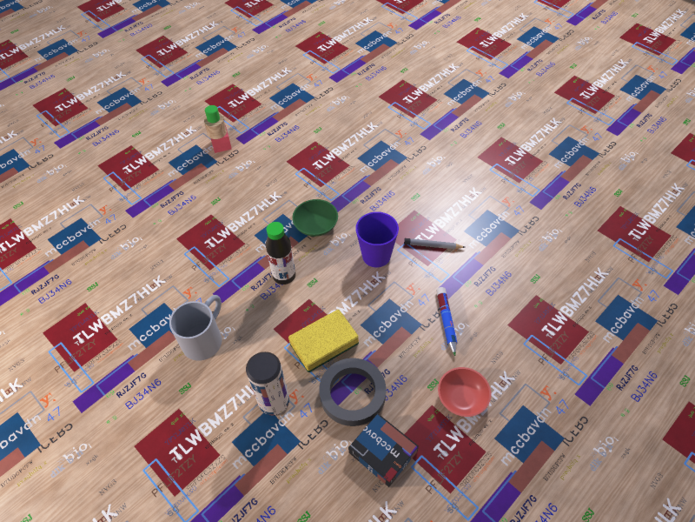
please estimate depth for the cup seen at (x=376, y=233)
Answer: about 46.3 inches
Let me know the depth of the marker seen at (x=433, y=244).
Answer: about 46.7 inches
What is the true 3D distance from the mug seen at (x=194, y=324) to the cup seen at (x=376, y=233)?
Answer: about 15.2 inches
